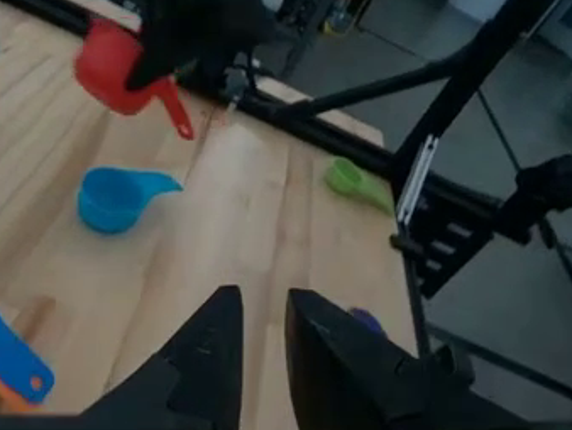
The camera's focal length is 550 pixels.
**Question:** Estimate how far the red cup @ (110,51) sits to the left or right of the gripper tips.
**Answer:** left 97 mm

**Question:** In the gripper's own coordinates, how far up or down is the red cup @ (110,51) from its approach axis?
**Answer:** up 34 mm

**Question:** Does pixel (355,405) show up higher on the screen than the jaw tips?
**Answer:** no

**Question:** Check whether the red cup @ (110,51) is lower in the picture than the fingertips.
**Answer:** no

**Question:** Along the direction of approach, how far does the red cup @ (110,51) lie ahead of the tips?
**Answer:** ~341 mm

